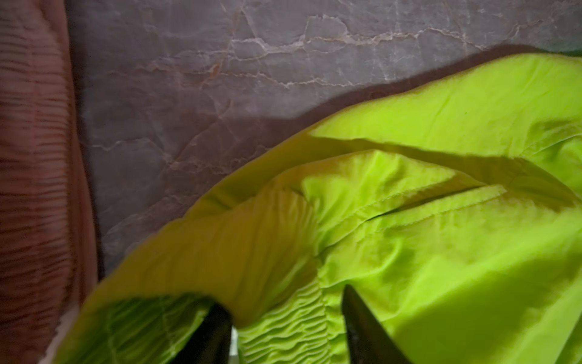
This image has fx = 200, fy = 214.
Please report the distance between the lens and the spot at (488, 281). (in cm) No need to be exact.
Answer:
Approximately 15 centimetres.
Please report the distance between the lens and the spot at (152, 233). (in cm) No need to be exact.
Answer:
Approximately 11 centimetres.
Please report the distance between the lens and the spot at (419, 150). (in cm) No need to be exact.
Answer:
Approximately 15 centimetres.
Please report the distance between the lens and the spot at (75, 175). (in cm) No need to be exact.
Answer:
Approximately 9 centimetres.
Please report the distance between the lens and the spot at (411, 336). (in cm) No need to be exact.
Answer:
Approximately 14 centimetres.
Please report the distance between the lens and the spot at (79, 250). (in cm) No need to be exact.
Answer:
Approximately 9 centimetres.
